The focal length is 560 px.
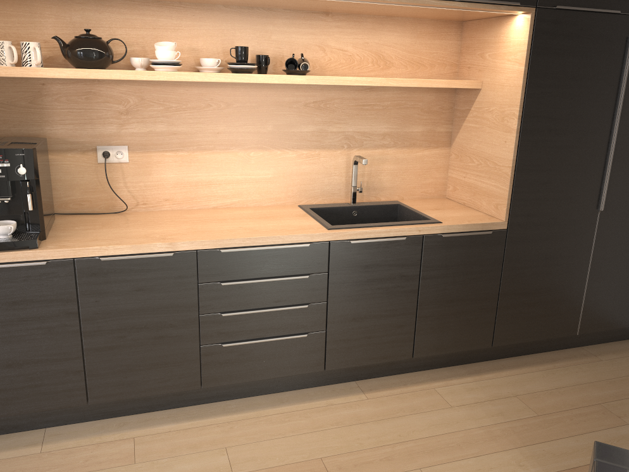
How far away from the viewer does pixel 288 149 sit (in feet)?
10.1

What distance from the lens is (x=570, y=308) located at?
3.27m

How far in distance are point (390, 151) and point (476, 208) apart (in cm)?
59

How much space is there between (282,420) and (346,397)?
38 centimetres

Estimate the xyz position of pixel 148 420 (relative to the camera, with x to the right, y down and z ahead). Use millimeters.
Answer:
(-771, 855, 2607)

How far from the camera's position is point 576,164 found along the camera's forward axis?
2.99 metres

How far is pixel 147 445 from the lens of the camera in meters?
2.43

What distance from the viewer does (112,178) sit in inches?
112

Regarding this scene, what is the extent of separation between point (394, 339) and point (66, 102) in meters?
2.00

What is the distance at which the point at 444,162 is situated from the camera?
342cm

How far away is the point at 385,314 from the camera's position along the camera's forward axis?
2873 mm

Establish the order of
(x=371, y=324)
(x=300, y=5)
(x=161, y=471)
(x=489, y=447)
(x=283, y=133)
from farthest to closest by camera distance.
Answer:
(x=283, y=133) > (x=371, y=324) > (x=300, y=5) > (x=489, y=447) > (x=161, y=471)

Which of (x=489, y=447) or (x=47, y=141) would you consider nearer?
(x=489, y=447)

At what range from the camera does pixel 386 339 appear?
115 inches

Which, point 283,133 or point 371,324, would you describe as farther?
point 283,133

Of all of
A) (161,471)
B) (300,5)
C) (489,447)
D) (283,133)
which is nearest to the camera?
(161,471)

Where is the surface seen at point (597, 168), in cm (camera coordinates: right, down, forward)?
(154, -37, 304)

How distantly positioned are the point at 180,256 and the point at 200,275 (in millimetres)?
126

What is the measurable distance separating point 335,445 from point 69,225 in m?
1.59

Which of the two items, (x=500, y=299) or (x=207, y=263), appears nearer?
(x=207, y=263)

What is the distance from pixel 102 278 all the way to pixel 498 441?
1886mm

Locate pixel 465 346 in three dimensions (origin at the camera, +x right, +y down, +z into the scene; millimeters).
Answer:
(836, 613, 3099)

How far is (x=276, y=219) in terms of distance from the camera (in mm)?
2853
